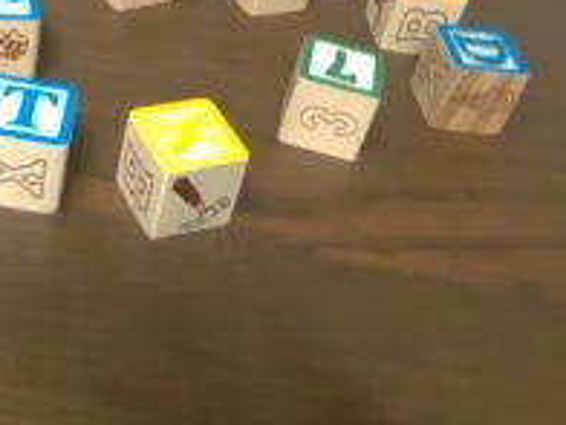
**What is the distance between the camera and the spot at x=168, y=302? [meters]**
0.281

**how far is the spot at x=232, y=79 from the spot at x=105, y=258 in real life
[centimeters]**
11.0

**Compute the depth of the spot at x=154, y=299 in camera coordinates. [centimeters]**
28.1

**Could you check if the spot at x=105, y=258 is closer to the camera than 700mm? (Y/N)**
Y

